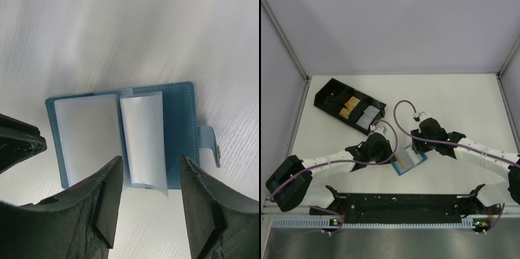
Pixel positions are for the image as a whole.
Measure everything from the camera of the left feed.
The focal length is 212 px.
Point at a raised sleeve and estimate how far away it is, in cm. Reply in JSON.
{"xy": [143, 140], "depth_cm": 20.9}
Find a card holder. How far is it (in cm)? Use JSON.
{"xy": [178, 124], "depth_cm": 20.1}
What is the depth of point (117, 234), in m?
0.248
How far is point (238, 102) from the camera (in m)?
0.194
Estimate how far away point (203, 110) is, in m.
0.201
